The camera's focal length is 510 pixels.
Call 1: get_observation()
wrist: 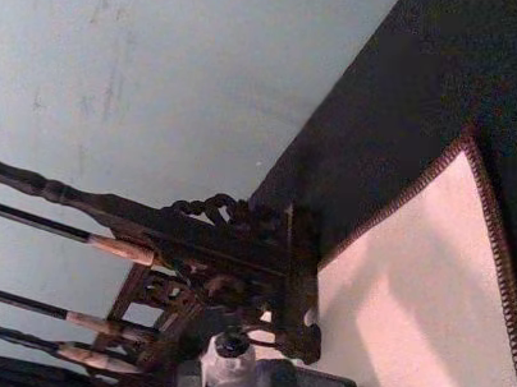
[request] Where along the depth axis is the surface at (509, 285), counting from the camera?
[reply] approximately 17.2 centimetres
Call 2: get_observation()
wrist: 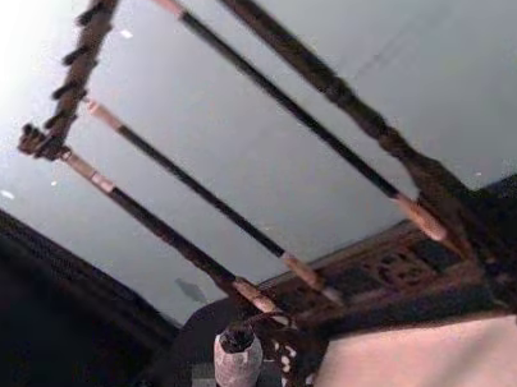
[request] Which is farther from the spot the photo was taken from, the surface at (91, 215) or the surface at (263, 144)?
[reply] the surface at (91, 215)
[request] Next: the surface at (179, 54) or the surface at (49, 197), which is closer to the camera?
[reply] the surface at (179, 54)
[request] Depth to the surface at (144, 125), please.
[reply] approximately 64.2 centimetres
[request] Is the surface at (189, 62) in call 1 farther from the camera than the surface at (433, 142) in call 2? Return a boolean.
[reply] false
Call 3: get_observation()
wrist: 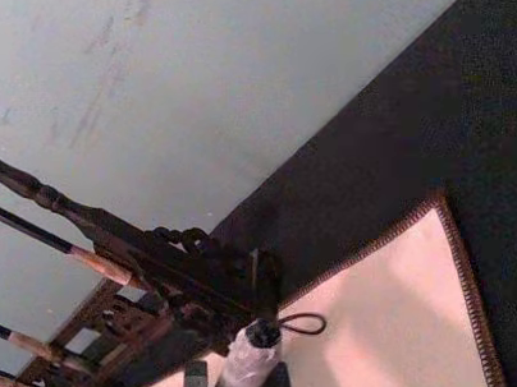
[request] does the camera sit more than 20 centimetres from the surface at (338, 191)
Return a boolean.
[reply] true
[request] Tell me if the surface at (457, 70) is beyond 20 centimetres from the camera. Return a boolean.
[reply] true
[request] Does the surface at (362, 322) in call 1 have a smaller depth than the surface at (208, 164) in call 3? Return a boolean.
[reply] true
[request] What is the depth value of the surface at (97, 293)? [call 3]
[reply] approximately 31.9 centimetres
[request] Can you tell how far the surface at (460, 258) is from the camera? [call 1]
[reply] approximately 20.1 centimetres
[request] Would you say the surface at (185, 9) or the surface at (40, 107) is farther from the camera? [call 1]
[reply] the surface at (40, 107)
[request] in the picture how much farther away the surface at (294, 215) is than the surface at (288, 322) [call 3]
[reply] approximately 7.1 centimetres
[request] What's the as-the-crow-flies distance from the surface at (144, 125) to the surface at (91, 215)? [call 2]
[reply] approximately 33.8 centimetres
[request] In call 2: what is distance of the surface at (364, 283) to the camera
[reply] approximately 41.8 centimetres
